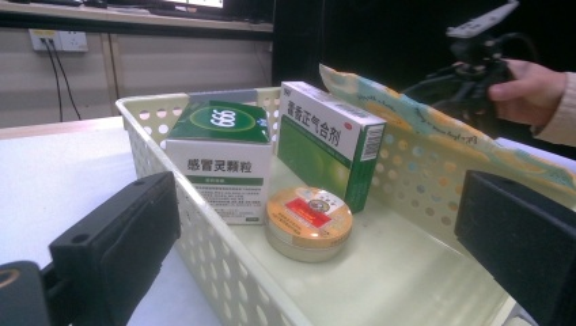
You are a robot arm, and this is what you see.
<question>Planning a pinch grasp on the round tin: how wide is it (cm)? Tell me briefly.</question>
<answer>I'd put it at 6.6 centimeters.</answer>
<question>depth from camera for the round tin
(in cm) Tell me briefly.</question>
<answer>22.7 centimeters, roughly.</answer>
